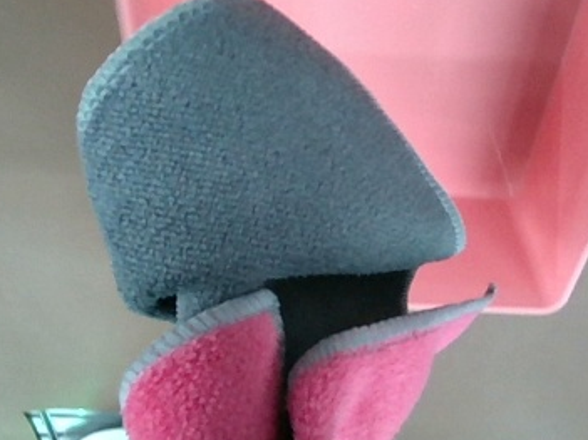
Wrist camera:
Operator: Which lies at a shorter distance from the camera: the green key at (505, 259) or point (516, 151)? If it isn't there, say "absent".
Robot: absent
Operator: Measure the straight-line distance from point (325, 141) to point (148, 181). Report lengths in inches. Roughly is fine.
Robot: Point (325, 141) and point (148, 181) sit about 2 inches from each other.
Operator: How much larger is the depth of point (24, 315) than that of point (304, 168) in inches? Roughly is fine.
Robot: Relative to the camera, point (24, 315) is deeper than point (304, 168) by 15 inches.
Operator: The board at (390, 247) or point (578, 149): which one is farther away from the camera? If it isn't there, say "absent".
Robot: absent
Operator: How far do you reckon point (474, 124) is from the cloth at (257, 278) in inches? Roughly is fine. If it isn't there, say "absent".
Robot: The straight-line distance between point (474, 124) and the cloth at (257, 278) is 11 inches.
